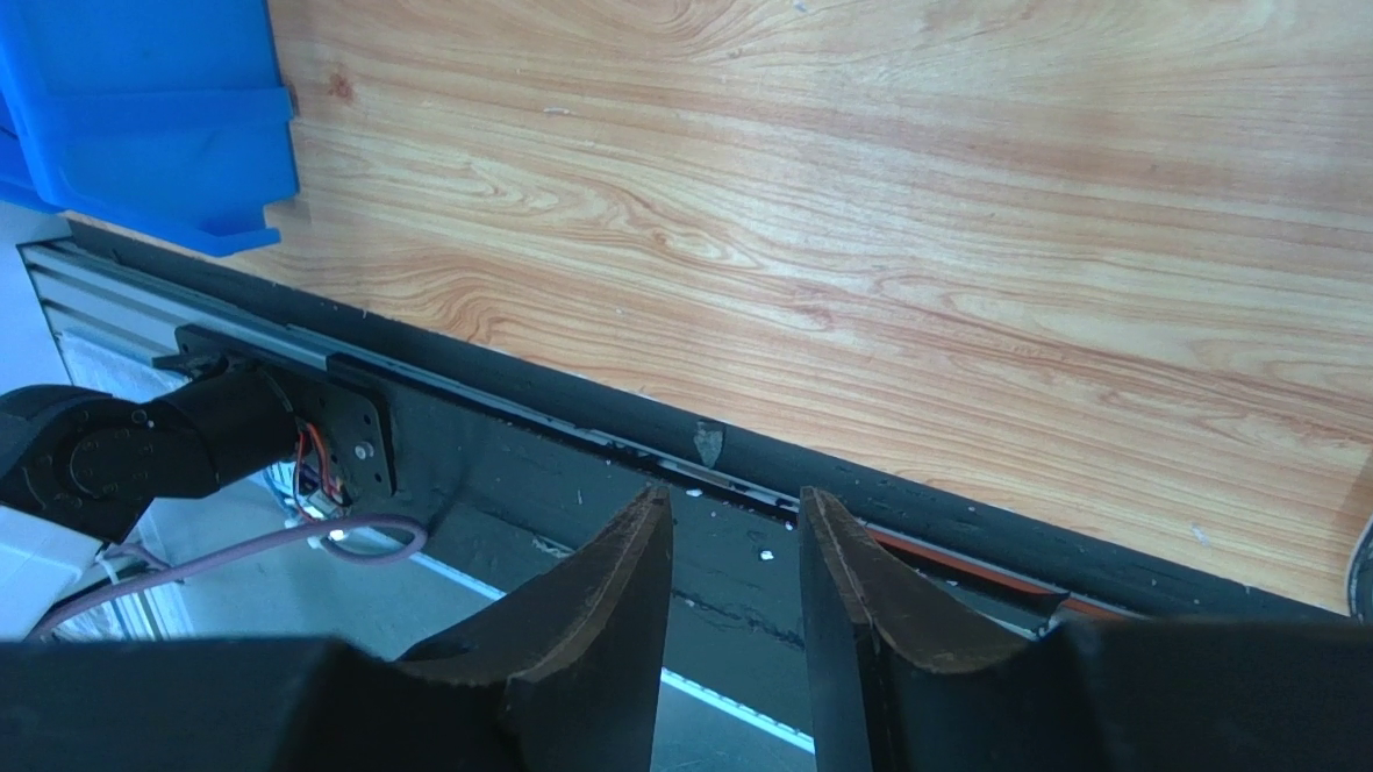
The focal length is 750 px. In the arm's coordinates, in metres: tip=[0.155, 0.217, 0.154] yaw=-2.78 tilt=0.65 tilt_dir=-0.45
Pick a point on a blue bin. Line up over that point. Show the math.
Blue bin: at (147, 108)
Where the gripper would land: (926, 315)
Offset right in the picture ≈ -0.323 m
Offset up in the picture ≈ 0.070 m
Picture right, in the arm's axes = (cos(yaw), sin(yaw)) = (cos(-2.78), sin(-2.78)) = (-0.935, -0.354)
Picture up, in the arm's axes = (-sin(yaw), cos(yaw)) = (0.354, -0.935)
Move = offset right * picture right + offset up * picture up = -0.323 * (-0.935, -0.354) + 0.070 * (0.354, -0.935) = (0.327, 0.049) m
New position = tip + move = (0.155, 0.217) + (0.327, 0.049) = (0.482, 0.266) m
Length of the move = sqrt(0.327^2 + 0.049^2) = 0.331 m
Lined up before moving (within 0.02 m)? 0.331 >= 0.02, so no
